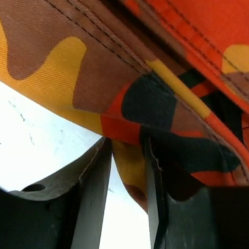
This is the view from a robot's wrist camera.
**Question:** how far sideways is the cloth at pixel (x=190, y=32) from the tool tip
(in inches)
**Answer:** right by 1.1

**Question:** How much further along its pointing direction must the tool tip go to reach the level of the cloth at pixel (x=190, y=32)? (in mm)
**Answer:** 15

